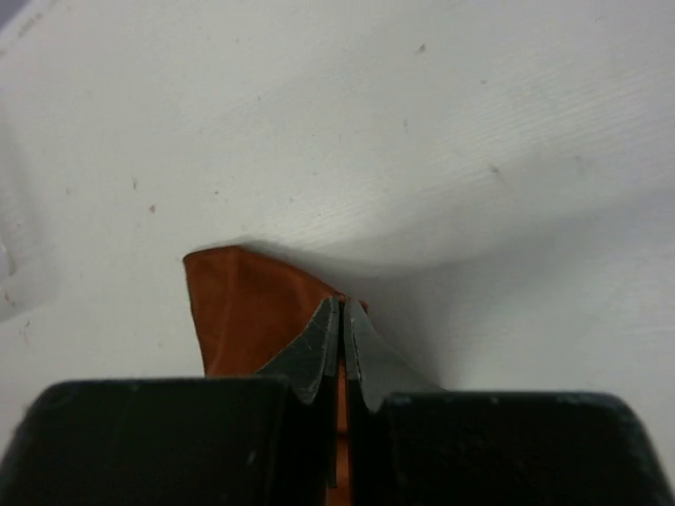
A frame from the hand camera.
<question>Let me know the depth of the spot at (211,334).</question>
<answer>about 33.9 cm</answer>
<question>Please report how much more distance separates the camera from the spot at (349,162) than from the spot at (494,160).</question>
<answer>about 3.5 cm</answer>
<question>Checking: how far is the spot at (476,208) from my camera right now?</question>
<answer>about 24.2 cm</answer>
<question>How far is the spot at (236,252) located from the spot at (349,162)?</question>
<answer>about 10.8 cm</answer>
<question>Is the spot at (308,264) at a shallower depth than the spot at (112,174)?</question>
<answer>yep</answer>
